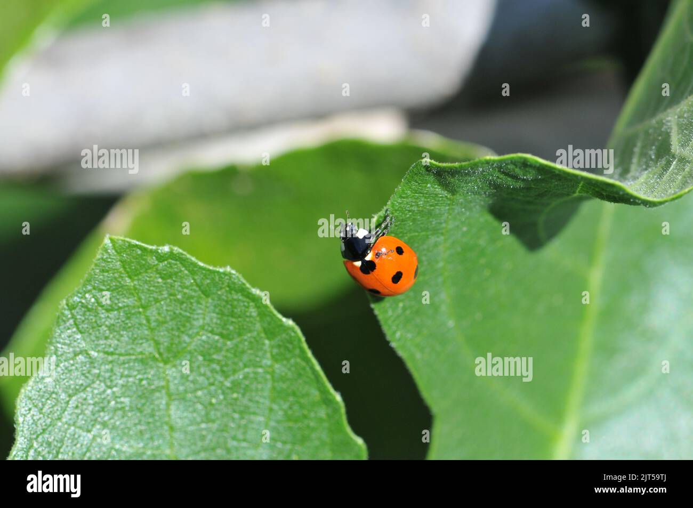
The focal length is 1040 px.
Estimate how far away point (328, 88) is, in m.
0.11
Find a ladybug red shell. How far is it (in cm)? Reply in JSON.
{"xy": [379, 260], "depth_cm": 8.3}
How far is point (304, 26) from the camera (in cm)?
10.8
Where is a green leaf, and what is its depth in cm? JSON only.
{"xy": [177, 370], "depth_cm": 7.1}
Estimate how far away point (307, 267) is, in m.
0.10
